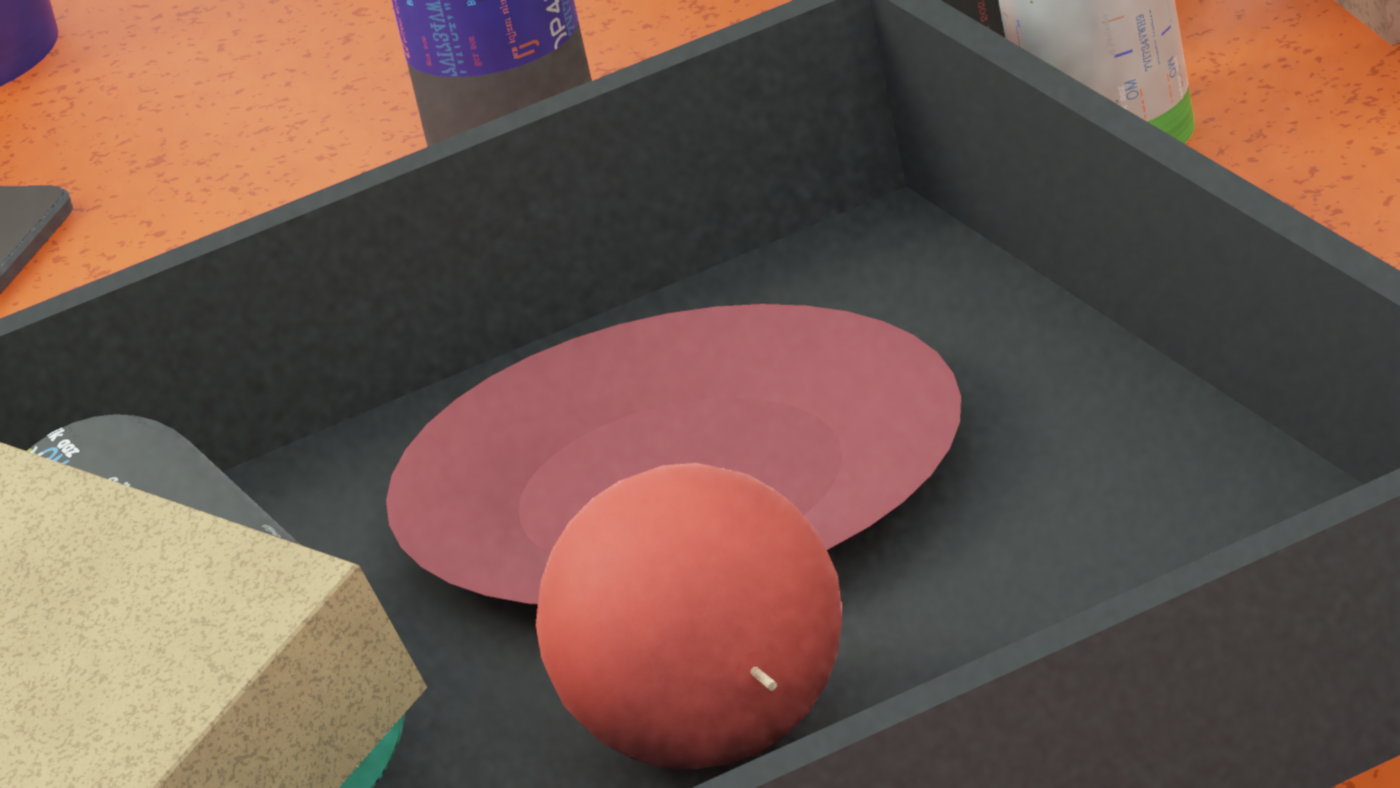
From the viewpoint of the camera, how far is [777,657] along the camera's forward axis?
1.49 m

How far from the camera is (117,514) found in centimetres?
146.9

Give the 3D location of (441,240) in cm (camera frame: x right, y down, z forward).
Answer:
(-8.0, -4.8, 173.5)

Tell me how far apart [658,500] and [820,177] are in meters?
0.32

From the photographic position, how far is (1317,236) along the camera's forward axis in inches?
61.79

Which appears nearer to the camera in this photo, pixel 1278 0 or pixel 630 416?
pixel 630 416

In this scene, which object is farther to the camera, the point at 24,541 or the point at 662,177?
the point at 662,177

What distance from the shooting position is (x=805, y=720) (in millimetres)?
1535

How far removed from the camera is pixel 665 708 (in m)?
1.48

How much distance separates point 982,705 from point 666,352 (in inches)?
13.34

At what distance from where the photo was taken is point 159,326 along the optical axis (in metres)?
1.70

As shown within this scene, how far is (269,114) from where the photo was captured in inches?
77.17

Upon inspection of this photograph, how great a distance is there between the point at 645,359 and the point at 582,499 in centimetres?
7.1

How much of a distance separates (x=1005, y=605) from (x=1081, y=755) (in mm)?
153

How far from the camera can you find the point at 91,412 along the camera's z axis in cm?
169.9

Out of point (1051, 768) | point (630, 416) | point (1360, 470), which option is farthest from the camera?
point (630, 416)

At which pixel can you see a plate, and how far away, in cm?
(673, 401), 170.2 cm

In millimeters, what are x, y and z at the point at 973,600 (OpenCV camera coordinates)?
(77, 58, 1574)
